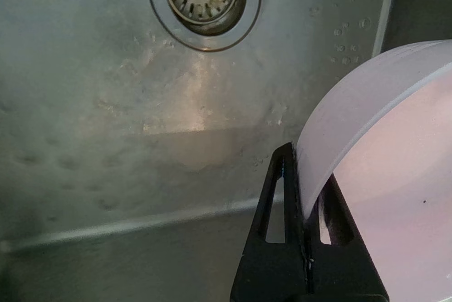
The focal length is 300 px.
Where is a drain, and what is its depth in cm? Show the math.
Position in the image: (209, 24)
Edges: (164, 25), (252, 25)
Apparent span = 252 - 164 = 88 px
True span ≈ 9.6 cm
Distance = focal length · true span / apparent span = 300 · 9.6 / 88 = 32.7 cm
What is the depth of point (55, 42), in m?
0.265
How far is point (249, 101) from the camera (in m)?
0.367
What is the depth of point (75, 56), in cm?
27.5
